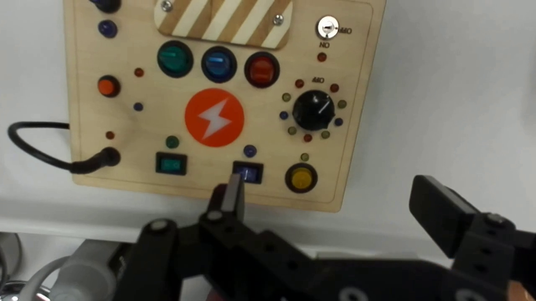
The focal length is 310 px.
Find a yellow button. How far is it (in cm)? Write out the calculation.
Position in the image: (302, 174)
Edge pixels: (302, 167), (302, 189)
Apparent size = 189 - 167 = 22 px
Real size ≈ 1.5 cm
Distance from the camera = focal length · real size / apparent size = 310 · 1.5 / 22 = 21.1 cm
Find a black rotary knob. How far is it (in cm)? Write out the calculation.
Position in the image: (313, 111)
Edge pixels: (292, 110), (334, 110)
Apparent size = 334 - 292 = 42 px
Real size ≈ 2.5 cm
Distance from the camera = focal length · real size / apparent size = 310 · 2.5 / 42 = 18.5 cm
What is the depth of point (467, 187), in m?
0.243
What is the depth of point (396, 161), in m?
0.238
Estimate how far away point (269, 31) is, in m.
0.185
